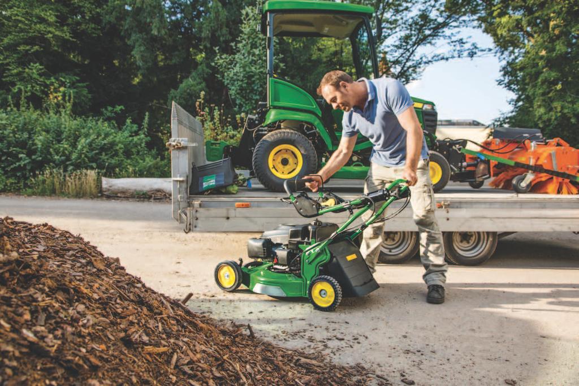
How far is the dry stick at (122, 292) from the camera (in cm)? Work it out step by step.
Edge pixels: (110, 284), (130, 299)
Actual span ≈ 12.9 cm
Apparent span = √((130 − 110)² + (299 − 284)²) = 25 px
Focal length ≈ 500 px
Depth = focal length × actual span / apparent span = 500 × 12.9 / 25 = 258.0 cm
